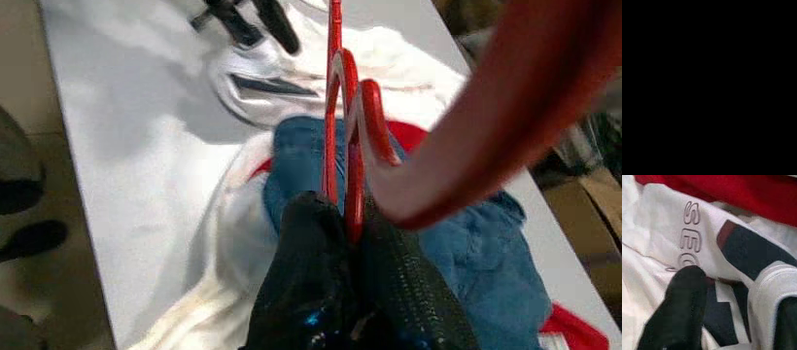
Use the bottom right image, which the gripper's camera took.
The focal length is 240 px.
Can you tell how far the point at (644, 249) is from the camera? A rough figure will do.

The camera is 20 cm from the point at (644, 249).

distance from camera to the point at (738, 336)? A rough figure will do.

About 13 cm from the camera.

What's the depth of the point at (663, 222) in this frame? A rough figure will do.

20 cm from the camera.

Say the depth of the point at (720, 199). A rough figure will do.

It's roughly 18 cm from the lens.

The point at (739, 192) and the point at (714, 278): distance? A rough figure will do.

Around 6 cm.

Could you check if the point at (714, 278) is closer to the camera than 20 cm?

Yes.

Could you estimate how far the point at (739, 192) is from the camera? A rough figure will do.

It's roughly 17 cm from the lens.

